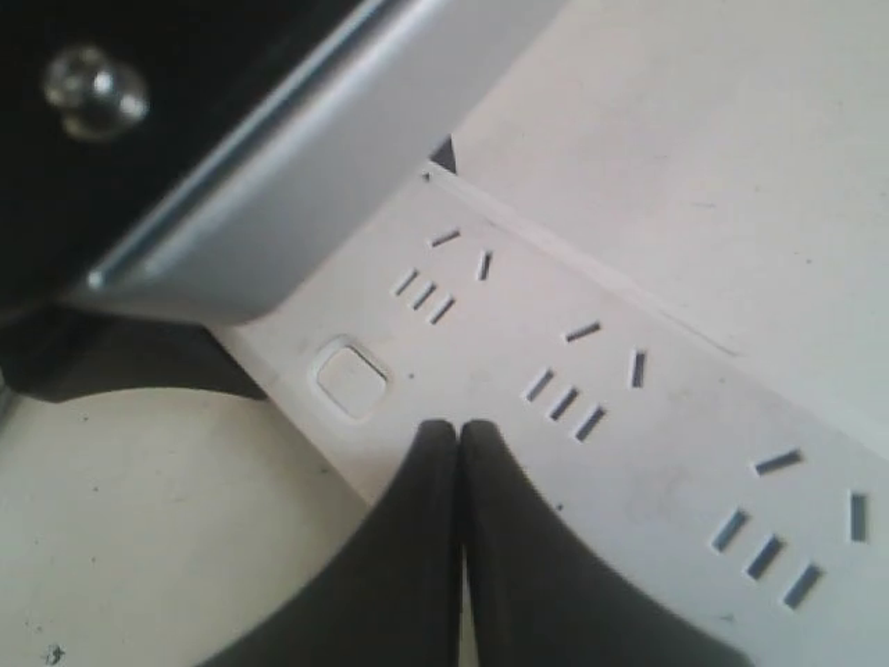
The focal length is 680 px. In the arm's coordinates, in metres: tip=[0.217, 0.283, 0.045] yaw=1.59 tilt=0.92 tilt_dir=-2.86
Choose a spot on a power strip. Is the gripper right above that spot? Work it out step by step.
Power strip: pixel (714, 492)
Where the gripper would land: (492, 526)
Offset right in the picture ≈ 0.044 m
Offset up in the picture ≈ -0.003 m
Picture right, in the arm's axes = (cos(yaw), sin(yaw)) = (cos(1.59), sin(1.59)) = (-0.019, 1.000)
Picture up, in the arm's axes = (-sin(yaw), cos(yaw)) = (-1.000, -0.019)
Move = offset right * picture right + offset up * picture up = 0.044 * (-0.019, 1.000) + (-0.003) * (-1.000, -0.019) = (0.002, 0.044) m
New position = tip + move = (0.217, 0.283) + (0.002, 0.044) = (0.219, 0.327) m
Distance to move = sqrt(0.002^2 + 0.044^2) = 0.044 m
Lined up (within 0.02 m)? 0.044 >= 0.02, so no
